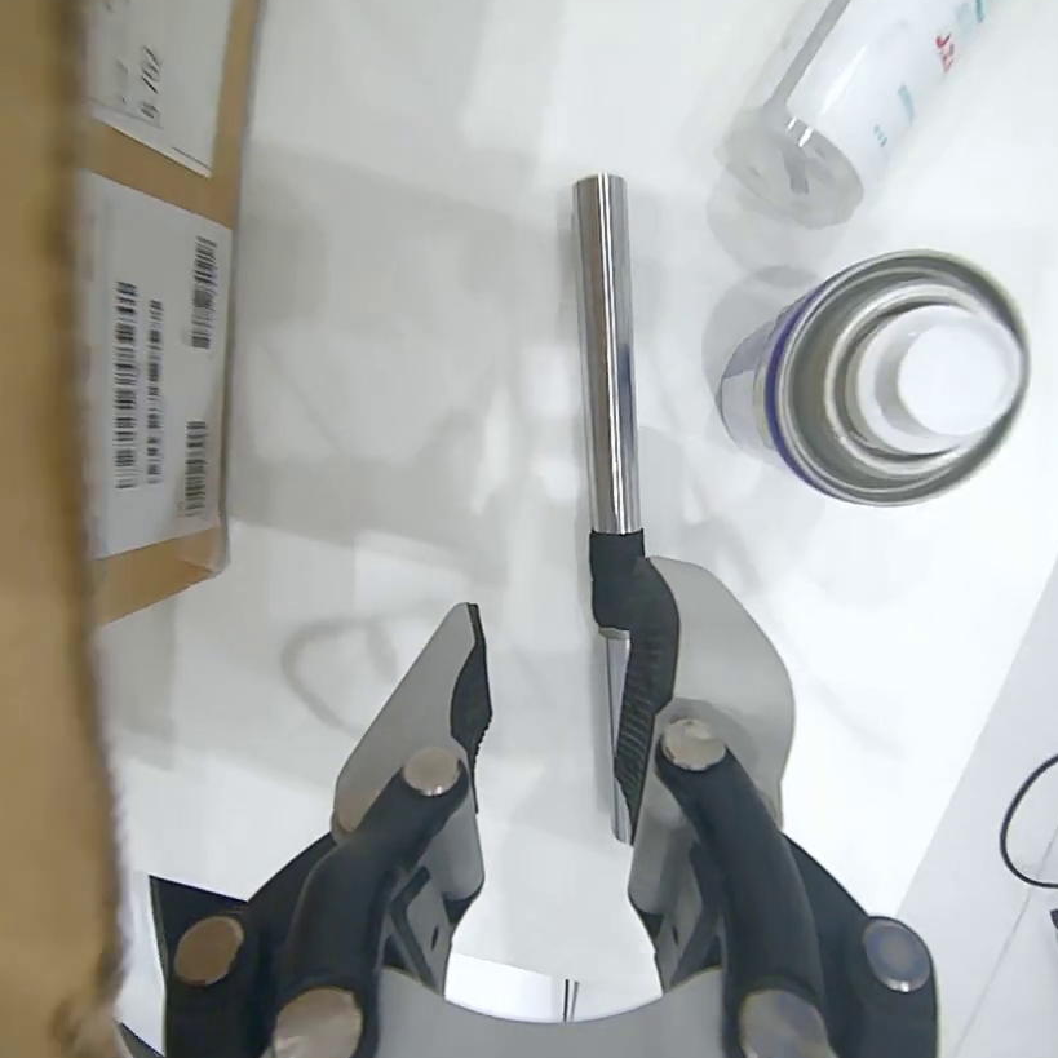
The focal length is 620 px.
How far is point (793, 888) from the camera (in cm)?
7.0
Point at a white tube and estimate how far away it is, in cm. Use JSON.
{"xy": [895, 41], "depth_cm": 13.2}
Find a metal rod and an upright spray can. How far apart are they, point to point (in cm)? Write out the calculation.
Metal rod: pixel (605, 353), depth ≈ 19.5 cm
Upright spray can: pixel (870, 377), depth ≈ 9.8 cm
Difference across the image ≈ 5.6 cm
Depth difference = 19.5 - 9.8 = 9.7 cm
Distance = sqrt(difference across the image^2 + depth difference^2) = sqrt(5.6^2 + 9.7^2) = 11.2 cm
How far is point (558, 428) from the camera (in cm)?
21.3
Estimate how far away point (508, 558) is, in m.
0.230
